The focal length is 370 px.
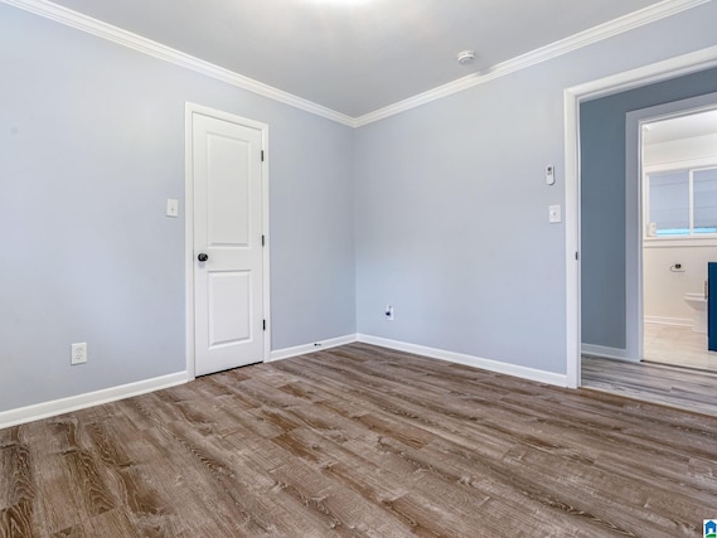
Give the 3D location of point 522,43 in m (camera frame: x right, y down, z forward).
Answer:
(1.17, -1.62, 2.70)

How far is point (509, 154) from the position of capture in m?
3.00

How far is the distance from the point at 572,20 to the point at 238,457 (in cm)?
327

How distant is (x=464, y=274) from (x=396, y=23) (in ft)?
6.53

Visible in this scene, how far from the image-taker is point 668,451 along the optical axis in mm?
1817

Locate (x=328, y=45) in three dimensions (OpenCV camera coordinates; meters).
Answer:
(-0.22, -1.62, 2.69)

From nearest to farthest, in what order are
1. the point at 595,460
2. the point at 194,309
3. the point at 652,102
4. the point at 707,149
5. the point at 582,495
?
the point at 582,495 < the point at 595,460 < the point at 194,309 < the point at 652,102 < the point at 707,149

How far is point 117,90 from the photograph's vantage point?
2.48 meters

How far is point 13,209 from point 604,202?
15.3 ft

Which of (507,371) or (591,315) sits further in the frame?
(591,315)

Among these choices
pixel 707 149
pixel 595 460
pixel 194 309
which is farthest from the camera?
pixel 707 149

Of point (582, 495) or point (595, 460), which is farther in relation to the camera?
point (595, 460)

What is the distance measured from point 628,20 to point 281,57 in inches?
92.7

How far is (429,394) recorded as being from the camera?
256 cm

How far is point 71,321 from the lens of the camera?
2.27 metres

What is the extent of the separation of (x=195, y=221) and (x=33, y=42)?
1382 mm

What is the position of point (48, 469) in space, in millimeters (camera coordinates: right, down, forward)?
(-1399, 903, 1628)

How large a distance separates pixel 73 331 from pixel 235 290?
1.15 meters

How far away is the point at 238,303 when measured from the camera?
3.17 m

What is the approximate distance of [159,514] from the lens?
1.34m

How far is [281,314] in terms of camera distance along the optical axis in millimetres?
3501

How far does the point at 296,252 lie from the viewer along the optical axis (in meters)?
3.64

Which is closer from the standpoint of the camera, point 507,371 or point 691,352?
point 507,371
